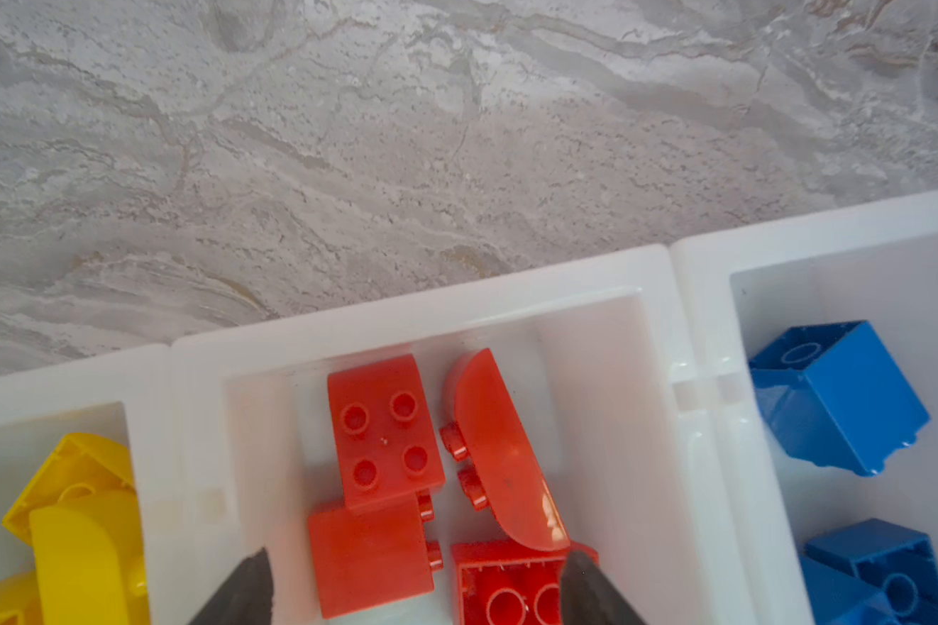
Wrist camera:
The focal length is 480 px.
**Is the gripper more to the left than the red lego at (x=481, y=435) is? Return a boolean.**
true

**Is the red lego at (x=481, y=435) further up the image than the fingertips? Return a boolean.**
true

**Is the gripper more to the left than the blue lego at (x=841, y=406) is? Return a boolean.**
true

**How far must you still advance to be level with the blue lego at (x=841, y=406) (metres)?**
0.066

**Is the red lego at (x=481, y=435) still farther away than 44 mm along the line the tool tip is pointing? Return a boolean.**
true

